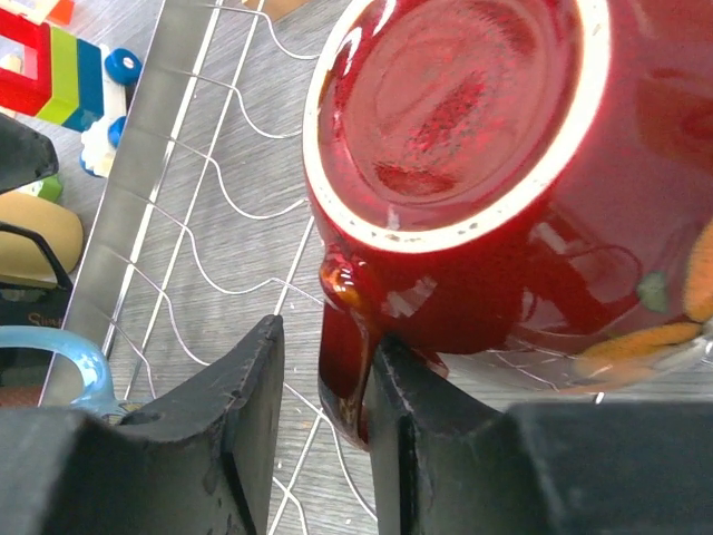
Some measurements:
[INFO] pixel 676,318-pixel 253,293 closer to camera: pixel 676,318
[INFO] viewer distance to pixel 399,513: 7.4 centimeters
[INFO] range pixel 253,293 to pixel 179,425: 17.0 centimeters
[INFO] pixel 617,105 distance to camera: 8.7 centimeters
[INFO] depth reading for pixel 179,425: 6.9 centimeters
[INFO] far object pixel 474,317 vs pixel 402,470: pixel 474,317
